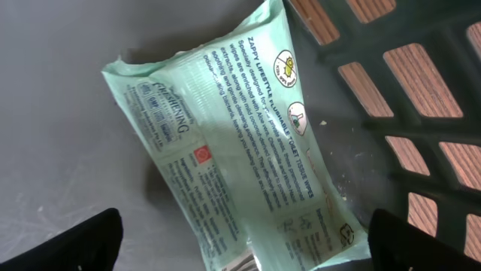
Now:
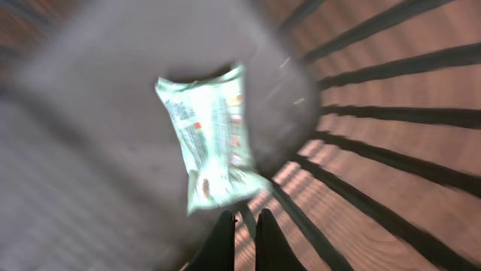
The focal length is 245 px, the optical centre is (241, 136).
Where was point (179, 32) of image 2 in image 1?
[98, 60]
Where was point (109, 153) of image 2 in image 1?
out of view
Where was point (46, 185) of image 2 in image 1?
out of view
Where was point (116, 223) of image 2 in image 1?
out of view
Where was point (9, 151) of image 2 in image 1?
out of view
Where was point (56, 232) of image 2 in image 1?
out of view
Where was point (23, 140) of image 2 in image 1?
out of view
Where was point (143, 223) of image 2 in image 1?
out of view
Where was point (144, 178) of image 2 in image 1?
out of view
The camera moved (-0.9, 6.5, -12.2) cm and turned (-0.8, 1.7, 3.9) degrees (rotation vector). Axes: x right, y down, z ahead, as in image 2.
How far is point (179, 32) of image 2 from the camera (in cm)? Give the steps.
Match in image 1: (98, 60)
Lens distortion: small
Corrected for the turn = (98, 60) rotated by (0.8, -1.7, -3.9) degrees = (82, 65)
Parallax in x = 82 − 179 = -97 px
Pixels from centre = 82 − 241 = -159 px
Depth = (focal length × move right − pixels from centre × move ahead) / parallax = (245 × (-0.9) − (-159) × (-12.2)) / (-97) = (-220.5 − 1939.8) / (-97) = -2160.3 / (-97) = 22.3 cm
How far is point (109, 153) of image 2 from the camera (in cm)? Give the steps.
Match in image 1: out of view, so can't triangulate
Estimated depth ≈ 23.2 cm
